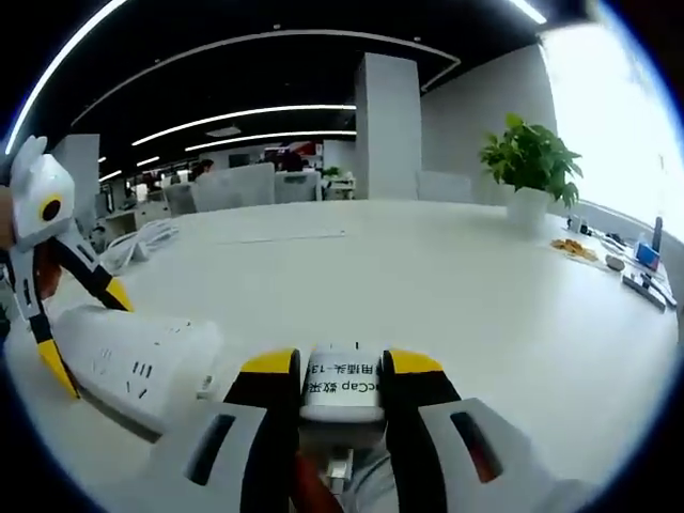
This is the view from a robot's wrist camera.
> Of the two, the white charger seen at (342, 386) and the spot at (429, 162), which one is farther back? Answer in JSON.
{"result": "spot at (429, 162)"}
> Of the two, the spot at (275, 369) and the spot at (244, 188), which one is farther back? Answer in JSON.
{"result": "spot at (244, 188)"}
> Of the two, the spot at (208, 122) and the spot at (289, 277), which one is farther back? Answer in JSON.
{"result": "spot at (208, 122)"}
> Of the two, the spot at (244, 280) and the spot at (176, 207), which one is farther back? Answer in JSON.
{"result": "spot at (176, 207)"}
